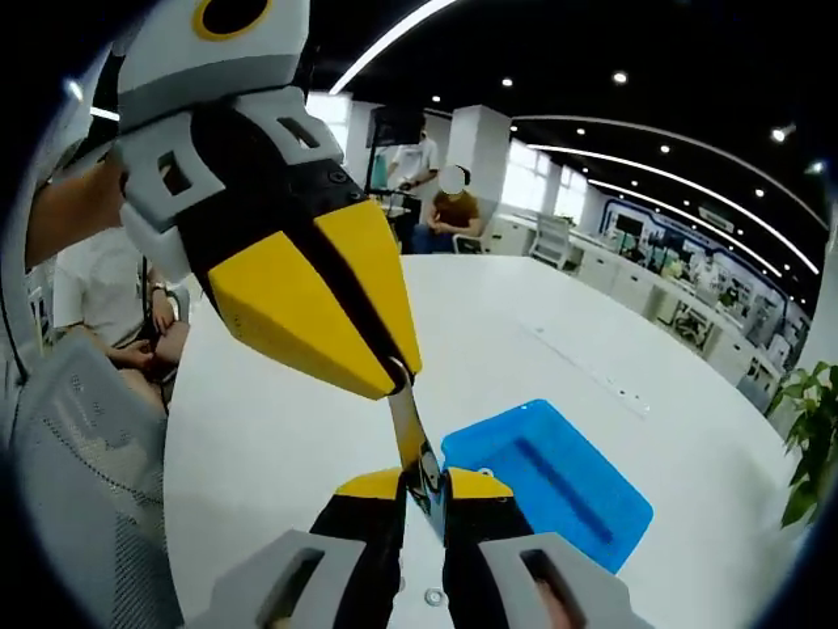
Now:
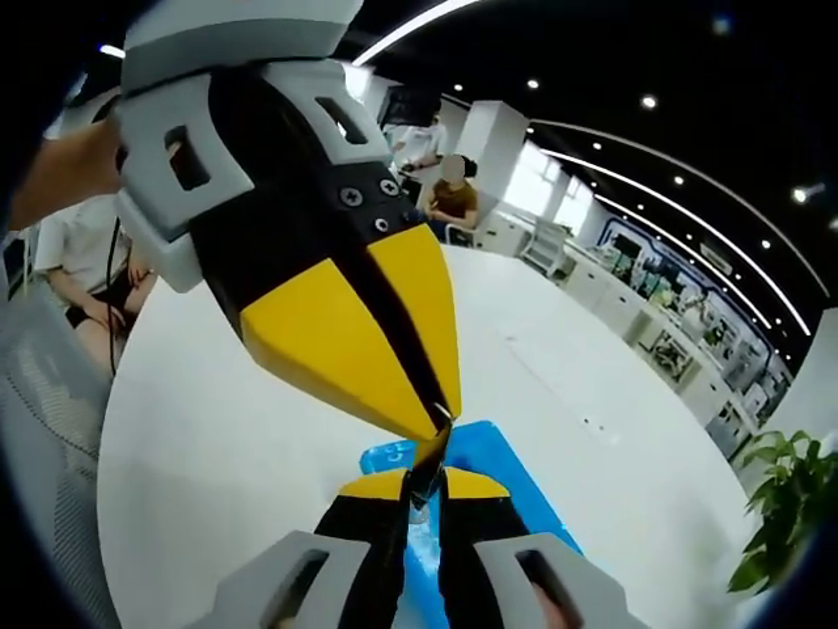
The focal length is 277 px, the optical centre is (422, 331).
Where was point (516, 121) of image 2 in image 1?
[498, 122]
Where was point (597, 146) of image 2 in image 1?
[581, 131]
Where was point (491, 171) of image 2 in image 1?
[484, 175]
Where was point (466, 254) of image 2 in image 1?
[474, 260]
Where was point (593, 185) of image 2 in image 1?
[585, 171]
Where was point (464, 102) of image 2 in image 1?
[446, 113]
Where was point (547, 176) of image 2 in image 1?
[539, 170]
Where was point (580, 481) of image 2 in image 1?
[627, 447]
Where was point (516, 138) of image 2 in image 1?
[502, 138]
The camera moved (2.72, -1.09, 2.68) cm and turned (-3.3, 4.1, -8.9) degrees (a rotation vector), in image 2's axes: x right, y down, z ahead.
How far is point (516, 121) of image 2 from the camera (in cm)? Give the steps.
Same point in image 1: (498, 122)
Lens distortion: too large to triangulate
Depth ≈ 307.6 cm
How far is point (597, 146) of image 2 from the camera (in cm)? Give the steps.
Same point in image 1: (581, 131)
Lens distortion: too large to triangulate
Depth ≈ 276.6 cm
